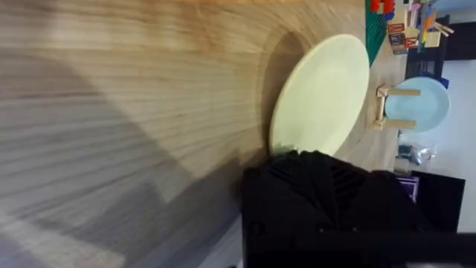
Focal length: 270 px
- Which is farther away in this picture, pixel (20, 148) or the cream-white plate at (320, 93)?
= cream-white plate at (320, 93)
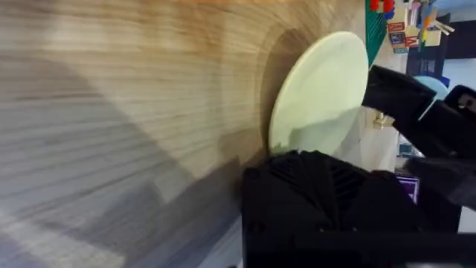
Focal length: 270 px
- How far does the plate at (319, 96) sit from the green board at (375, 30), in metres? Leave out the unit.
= 0.322
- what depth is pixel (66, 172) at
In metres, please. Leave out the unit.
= 0.086
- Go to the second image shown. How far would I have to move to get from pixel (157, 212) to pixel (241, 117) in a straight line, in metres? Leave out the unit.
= 0.073
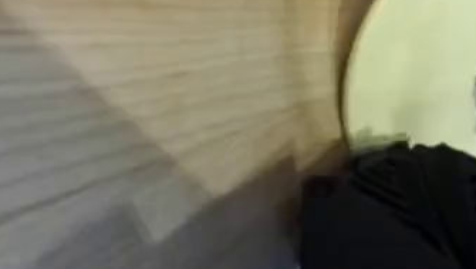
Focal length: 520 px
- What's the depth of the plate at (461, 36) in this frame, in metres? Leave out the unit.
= 0.188
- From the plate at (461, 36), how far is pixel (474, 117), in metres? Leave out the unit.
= 0.037
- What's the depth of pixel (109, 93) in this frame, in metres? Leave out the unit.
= 0.109
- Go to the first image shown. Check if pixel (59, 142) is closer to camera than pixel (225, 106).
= Yes.
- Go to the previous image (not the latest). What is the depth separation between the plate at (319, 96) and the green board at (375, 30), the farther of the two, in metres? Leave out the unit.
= 0.238
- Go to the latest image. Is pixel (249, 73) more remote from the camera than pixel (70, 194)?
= Yes.
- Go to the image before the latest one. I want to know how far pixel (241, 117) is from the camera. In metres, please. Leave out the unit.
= 0.162
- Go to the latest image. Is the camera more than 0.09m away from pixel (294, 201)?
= Yes.
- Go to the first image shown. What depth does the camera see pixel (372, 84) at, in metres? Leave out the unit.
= 0.494
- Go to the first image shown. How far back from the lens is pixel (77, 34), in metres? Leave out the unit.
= 0.083
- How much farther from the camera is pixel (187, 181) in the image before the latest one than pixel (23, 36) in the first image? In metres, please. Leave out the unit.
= 0.058
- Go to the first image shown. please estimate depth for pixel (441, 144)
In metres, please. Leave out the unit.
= 2.246
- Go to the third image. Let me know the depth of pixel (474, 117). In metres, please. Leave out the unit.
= 0.206
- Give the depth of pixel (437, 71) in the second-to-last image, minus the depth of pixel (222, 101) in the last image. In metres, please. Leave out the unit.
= 1.628
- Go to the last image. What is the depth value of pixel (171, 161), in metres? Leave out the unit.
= 0.124
